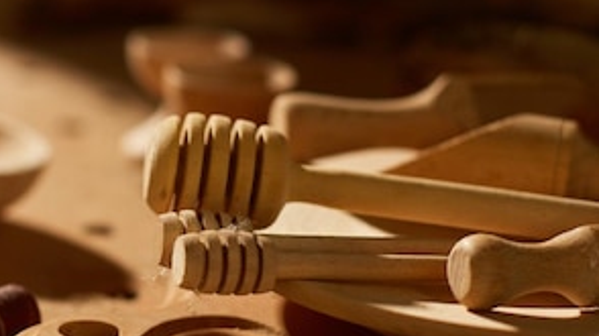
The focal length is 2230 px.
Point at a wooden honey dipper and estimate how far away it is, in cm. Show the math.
Position in the image: (302, 241)
Opposite edges: (161, 227), (449, 247)
Span in pixels = sqrt((449 - 161)^2 + (247 - 227)^2) = 289 px
Actual span: about 6.8 cm
Depth = focal length * actual span / span in pixels = 2230 * 6.8 / 289 = 52.5 cm
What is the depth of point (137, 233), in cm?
68.8
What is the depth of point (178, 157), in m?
0.54
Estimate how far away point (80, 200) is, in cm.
72.0
